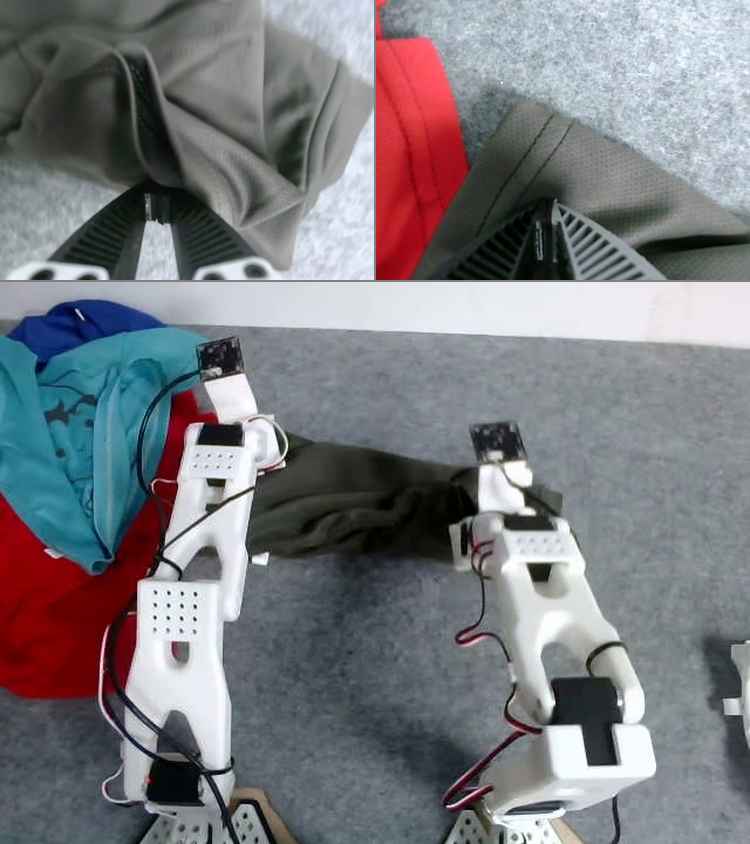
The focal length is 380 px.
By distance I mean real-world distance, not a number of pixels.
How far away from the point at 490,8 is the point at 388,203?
8.1 cm

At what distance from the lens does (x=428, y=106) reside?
0.135 m

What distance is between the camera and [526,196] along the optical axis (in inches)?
5.29

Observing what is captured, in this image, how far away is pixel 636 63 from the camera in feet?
0.498

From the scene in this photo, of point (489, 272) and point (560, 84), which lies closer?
point (489, 272)

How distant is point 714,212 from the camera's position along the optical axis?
14.0cm

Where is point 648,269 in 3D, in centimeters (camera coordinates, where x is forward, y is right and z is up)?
(9.1, 2.1, -3.1)

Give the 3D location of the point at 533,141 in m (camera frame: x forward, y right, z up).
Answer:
(0.135, -0.011, 0.000)

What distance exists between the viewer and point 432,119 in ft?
0.446

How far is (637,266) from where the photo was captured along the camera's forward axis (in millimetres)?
92

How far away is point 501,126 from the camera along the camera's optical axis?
0.135 meters

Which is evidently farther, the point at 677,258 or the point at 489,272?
the point at 677,258

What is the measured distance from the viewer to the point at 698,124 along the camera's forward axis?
0.504 feet

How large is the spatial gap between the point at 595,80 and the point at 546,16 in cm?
3.1

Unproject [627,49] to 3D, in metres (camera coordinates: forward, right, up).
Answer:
(0.151, 0.026, 0.036)

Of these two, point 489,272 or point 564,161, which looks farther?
point 564,161

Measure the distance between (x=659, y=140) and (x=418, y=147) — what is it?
9.2cm

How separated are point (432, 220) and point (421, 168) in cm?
1.9

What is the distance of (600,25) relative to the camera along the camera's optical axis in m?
0.150

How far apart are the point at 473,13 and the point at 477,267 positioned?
9.6 cm

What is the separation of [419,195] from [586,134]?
64 millimetres
